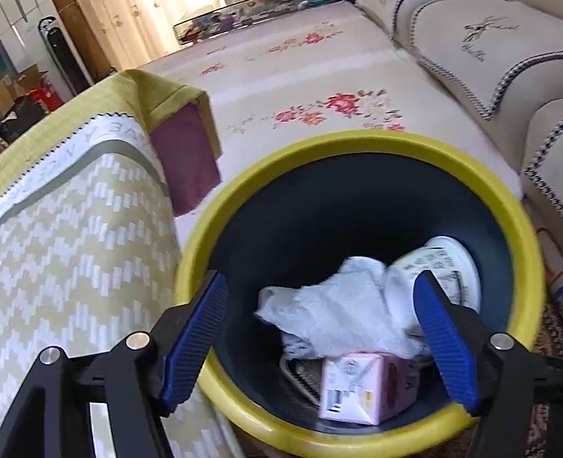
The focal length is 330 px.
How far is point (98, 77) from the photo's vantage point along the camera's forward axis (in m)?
2.242

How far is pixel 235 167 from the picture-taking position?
3.422ft

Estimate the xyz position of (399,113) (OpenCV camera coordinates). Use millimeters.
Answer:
(393, -385, 989)

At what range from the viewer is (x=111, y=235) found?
7.91 inches

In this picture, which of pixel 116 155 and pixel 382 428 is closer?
pixel 382 428

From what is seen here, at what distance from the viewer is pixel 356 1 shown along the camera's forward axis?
1.524 metres

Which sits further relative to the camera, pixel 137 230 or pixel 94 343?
pixel 137 230

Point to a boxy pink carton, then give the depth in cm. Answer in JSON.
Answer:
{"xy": [365, 388], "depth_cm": 18.6}

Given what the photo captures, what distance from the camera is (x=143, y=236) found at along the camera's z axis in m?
0.221

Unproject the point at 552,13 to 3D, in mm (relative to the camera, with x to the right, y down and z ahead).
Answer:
(1032, -813, 709)

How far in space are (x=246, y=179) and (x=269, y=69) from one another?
1.387 metres

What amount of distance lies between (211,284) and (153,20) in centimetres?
294.0

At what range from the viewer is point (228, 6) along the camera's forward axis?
2.089 metres

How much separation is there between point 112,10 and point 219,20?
39.87 inches

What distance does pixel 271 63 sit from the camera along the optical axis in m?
1.475

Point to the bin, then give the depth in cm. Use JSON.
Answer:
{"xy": [365, 441], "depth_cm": 13.1}

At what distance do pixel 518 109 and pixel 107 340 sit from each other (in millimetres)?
860

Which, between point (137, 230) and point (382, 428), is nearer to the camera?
point (382, 428)

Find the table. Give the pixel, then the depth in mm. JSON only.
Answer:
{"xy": [58, 272], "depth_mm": 193}

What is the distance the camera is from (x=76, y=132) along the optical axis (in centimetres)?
29.7

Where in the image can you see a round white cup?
(438, 269)
